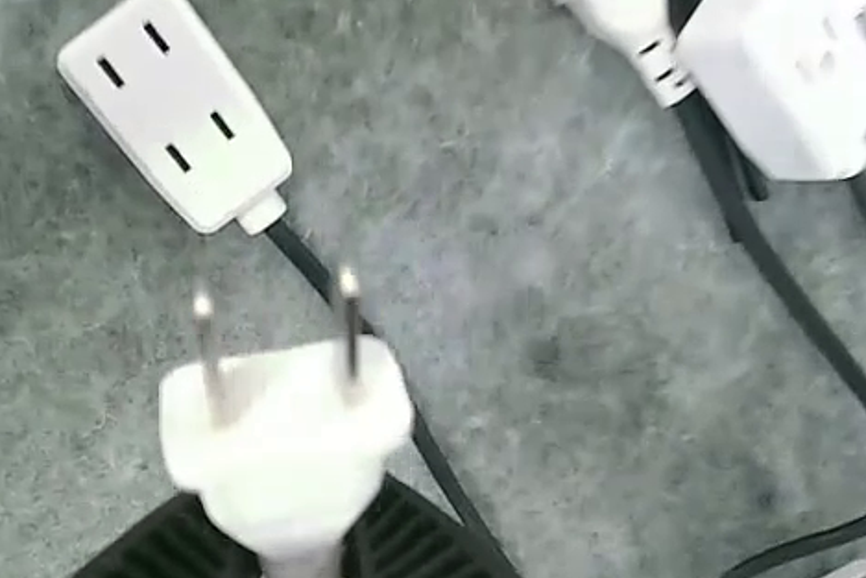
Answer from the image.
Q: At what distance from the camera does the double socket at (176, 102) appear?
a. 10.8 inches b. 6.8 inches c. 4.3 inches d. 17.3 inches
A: b
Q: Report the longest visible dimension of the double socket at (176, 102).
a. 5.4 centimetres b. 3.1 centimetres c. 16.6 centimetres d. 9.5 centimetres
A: a
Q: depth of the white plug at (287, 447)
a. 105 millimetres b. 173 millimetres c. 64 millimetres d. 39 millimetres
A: a
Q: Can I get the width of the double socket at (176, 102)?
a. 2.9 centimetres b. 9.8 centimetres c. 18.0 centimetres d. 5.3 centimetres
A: a
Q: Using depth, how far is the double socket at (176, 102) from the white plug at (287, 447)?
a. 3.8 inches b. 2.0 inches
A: a
